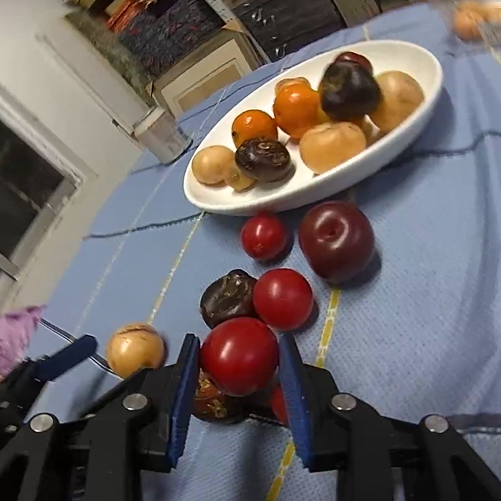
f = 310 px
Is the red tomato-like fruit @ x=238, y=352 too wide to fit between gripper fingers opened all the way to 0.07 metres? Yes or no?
no
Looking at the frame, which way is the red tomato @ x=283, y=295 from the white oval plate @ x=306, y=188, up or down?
down
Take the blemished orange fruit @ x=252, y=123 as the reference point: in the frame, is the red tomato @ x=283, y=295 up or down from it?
down
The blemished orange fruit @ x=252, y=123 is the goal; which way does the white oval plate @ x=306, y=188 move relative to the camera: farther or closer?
farther
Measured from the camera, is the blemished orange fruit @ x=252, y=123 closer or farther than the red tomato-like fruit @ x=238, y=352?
farther
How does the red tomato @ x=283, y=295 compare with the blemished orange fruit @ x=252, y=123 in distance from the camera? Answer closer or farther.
closer
